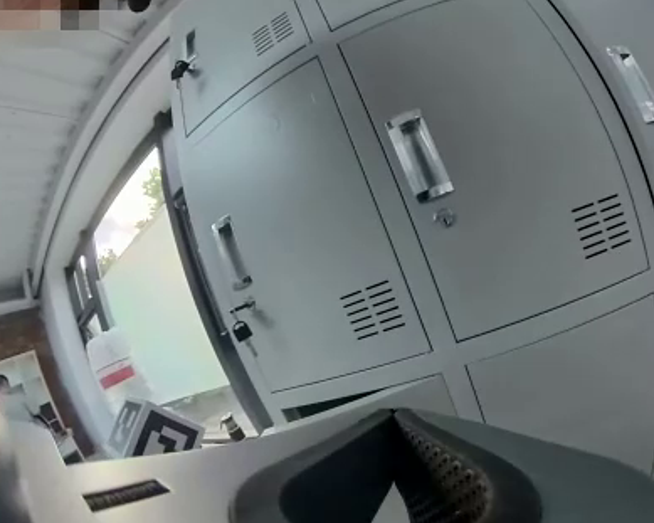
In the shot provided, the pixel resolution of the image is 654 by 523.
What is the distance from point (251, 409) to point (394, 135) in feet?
4.892

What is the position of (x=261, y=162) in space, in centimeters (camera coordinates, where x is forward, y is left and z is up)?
(35.6, 9.4, 13.6)

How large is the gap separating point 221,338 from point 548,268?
58.48 inches

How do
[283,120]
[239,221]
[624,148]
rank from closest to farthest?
[624,148] → [283,120] → [239,221]

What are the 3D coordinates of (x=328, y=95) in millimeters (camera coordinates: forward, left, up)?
(306, 8, 214)

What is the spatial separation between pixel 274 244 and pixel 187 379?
172.6 centimetres

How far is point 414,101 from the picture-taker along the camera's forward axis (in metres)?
0.260

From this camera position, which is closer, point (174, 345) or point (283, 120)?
point (283, 120)

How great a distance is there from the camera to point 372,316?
0.982ft

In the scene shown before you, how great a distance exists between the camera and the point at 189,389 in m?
1.622

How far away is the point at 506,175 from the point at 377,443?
0.275 metres

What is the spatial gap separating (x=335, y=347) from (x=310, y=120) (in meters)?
0.296

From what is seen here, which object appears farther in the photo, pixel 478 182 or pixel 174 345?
pixel 174 345

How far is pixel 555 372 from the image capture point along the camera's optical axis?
20.2 cm

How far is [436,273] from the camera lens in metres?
0.262

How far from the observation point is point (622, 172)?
0.507 ft

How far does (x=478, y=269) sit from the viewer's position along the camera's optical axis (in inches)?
9.50

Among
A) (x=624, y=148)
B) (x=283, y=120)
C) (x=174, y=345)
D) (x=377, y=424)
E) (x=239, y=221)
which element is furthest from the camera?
(x=174, y=345)

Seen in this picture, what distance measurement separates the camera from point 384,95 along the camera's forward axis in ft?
0.903

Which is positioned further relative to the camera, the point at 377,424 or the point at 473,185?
the point at 473,185

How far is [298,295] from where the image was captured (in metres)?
0.343

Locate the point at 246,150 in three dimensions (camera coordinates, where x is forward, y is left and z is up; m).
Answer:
(0.367, 0.121, 0.158)

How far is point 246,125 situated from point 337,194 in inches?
7.40
